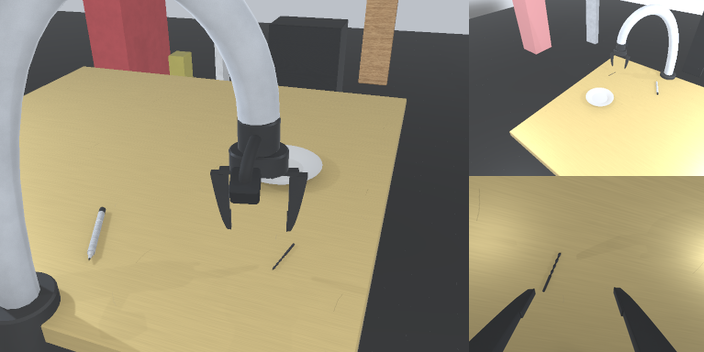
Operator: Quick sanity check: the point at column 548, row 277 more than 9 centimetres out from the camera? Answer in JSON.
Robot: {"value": true}
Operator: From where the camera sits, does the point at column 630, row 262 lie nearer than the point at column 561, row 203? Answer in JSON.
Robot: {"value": false}
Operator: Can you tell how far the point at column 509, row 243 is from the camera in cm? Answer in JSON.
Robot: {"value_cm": 15.7}
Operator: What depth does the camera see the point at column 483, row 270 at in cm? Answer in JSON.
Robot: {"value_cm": 17.1}
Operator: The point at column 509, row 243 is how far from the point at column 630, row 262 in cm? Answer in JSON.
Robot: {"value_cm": 14.8}
